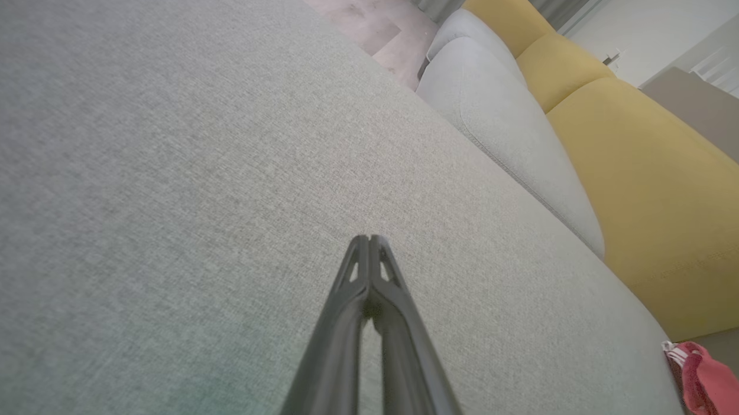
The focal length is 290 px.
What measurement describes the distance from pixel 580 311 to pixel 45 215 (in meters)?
0.400

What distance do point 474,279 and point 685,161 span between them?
3.128 feet

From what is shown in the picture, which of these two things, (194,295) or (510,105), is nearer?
(194,295)

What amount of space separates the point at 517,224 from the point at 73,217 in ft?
1.136

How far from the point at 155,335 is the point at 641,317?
61.3 centimetres

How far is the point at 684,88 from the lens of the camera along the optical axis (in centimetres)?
125.8

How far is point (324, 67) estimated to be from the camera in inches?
10.84

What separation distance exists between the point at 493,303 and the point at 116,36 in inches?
11.91

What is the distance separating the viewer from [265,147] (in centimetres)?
17.7

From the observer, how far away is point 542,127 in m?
0.932

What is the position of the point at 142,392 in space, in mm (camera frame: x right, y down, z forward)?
(-82, 67, 96)

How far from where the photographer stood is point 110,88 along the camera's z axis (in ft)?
0.472

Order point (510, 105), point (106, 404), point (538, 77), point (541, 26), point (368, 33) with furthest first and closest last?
1. point (541, 26)
2. point (538, 77)
3. point (368, 33)
4. point (510, 105)
5. point (106, 404)

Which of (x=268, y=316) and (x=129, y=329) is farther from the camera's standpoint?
(x=268, y=316)

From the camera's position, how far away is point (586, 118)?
121.4cm

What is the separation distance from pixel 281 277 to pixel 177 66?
5.76 inches

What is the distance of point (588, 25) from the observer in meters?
2.460

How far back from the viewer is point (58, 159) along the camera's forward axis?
11.6 cm

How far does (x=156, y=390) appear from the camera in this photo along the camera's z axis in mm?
99

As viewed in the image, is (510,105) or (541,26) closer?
(510,105)

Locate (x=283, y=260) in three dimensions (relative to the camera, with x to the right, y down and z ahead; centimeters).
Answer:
(-4.4, 2.7, 14.6)

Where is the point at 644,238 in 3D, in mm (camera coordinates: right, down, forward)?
(696, 79, 706)

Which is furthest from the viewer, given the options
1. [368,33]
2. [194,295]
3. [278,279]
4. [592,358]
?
[368,33]
